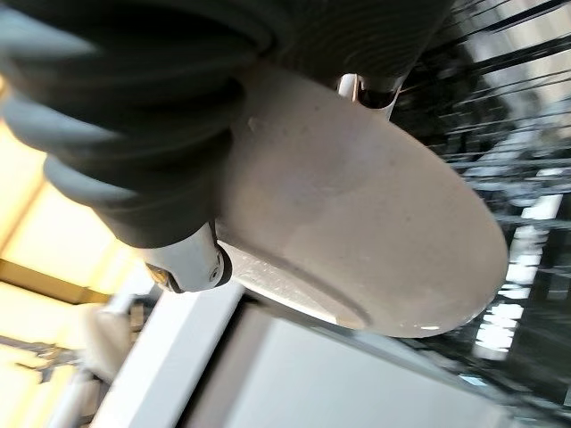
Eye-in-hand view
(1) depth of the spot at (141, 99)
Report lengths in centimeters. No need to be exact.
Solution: 5 centimeters, roughly.
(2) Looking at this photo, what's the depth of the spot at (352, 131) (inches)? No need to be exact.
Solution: The camera is 3 inches from the spot at (352, 131).
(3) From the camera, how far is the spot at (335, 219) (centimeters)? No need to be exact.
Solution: Maybe 9 centimeters.
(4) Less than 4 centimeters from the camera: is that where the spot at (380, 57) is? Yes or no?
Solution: no
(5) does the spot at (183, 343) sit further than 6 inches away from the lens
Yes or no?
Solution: yes
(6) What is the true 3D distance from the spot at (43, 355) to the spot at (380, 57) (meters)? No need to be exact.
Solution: My estimate is 0.98 meters.
